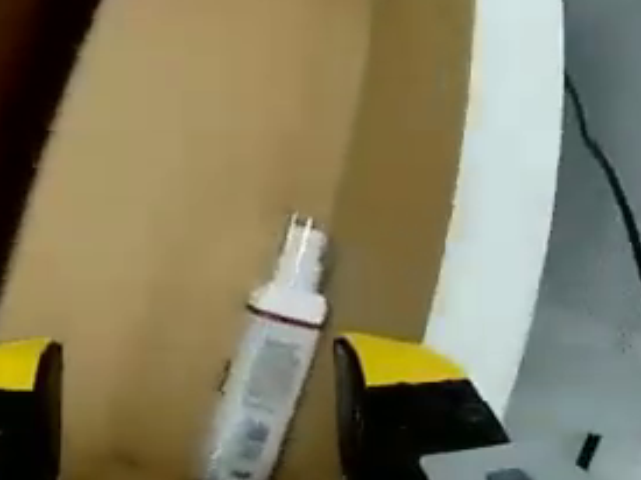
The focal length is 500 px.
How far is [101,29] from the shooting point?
0.179 meters

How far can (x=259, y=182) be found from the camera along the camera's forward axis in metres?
0.202

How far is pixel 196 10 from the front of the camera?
0.631 feet

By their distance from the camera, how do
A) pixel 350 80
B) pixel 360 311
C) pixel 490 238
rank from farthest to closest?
pixel 490 238 → pixel 350 80 → pixel 360 311

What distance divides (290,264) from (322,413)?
57 millimetres

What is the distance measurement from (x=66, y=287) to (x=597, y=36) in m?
0.340

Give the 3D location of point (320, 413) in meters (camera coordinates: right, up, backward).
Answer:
(0.003, -0.062, -0.169)

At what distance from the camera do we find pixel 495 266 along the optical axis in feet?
0.814

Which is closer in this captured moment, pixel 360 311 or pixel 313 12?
pixel 360 311

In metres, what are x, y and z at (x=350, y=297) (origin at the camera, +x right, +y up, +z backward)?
(0.011, -0.020, -0.175)

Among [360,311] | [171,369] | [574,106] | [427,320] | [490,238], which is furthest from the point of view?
[574,106]

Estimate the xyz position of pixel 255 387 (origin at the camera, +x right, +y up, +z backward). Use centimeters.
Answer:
(-2.1, -5.5, -17.6)

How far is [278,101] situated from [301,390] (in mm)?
119

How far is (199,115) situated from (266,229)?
0.055m

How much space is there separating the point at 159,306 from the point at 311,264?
0.062 m

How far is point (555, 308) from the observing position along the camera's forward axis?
10.37 inches

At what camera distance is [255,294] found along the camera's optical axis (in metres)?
0.182

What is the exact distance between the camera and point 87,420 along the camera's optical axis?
18.0cm

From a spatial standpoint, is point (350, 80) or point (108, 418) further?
point (350, 80)

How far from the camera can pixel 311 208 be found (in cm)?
20.9

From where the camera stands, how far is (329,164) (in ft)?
0.696

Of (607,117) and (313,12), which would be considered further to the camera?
(607,117)

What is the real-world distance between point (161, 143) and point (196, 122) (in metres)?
0.017
